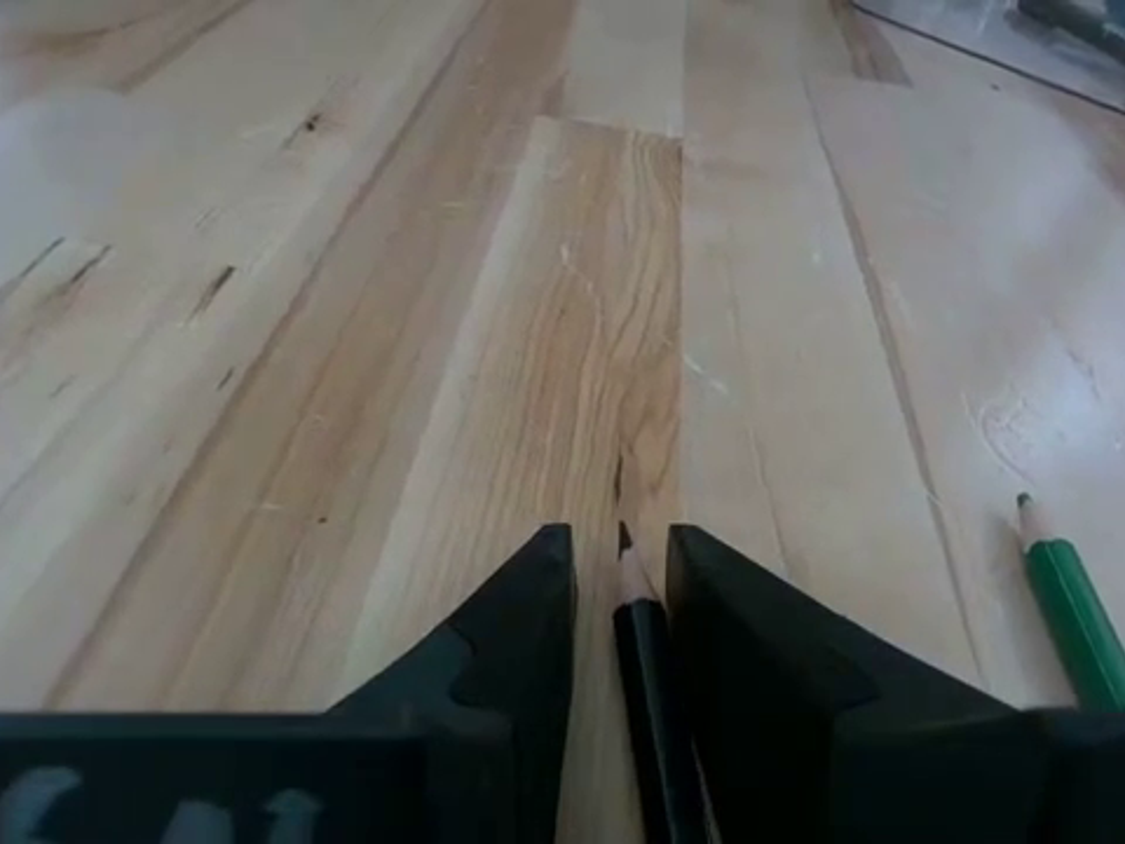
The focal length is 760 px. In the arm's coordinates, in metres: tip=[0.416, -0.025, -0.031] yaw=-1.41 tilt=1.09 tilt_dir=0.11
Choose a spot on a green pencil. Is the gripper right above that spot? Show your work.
Green pencil: at (1072, 622)
Where the gripper would land: (605, 583)
Offset right in the image ≈ 0.073 m
Offset up in the image ≈ -0.003 m
Image right, in the arm's axes = (cos(yaw), sin(yaw)) = (cos(-1.41), sin(-1.41)) = (0.160, -0.987)
Image up, in the arm's axes = (-sin(yaw), cos(yaw)) = (0.987, 0.160)
Move = offset right · image right + offset up · image up = 0.073 · (0.160, -0.987) + (-0.003) · (0.987, 0.160) = (0.009, -0.073) m
Target = tip + move = (0.416, -0.025) + (0.009, -0.073) = (0.425, -0.098) m
Distance to move = √(0.009² + (-0.073)²) = 0.074 m
Lined up (within 0.02 m)? 0.074 ≥ 0.02, so no
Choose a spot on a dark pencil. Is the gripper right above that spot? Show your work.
Dark pencil: at (631, 645)
Where the gripper would land: (605, 583)
Offset right in the image ≈ 0.002 m
Offset up in the image ≈ -0.011 m
Image right, in the arm's axes = (cos(yaw), sin(yaw)) = (cos(-1.41), sin(-1.41)) = (0.160, -0.987)
Image up, in the arm's axes = (-sin(yaw), cos(yaw)) = (0.987, 0.160)
Move = offset right · image right + offset up · image up = 0.002 · (0.160, -0.987) + (-0.011) · (0.987, 0.160) = (-0.011, -0.004) m
Target = tip + move = (0.416, -0.025) + (-0.011, -0.004) = (0.405, -0.029) m
Distance to move = √((-0.011)² + (-0.004)²) = 0.012 m
Lined up (within 0.02 m)? 0.012 < 0.02, so yes
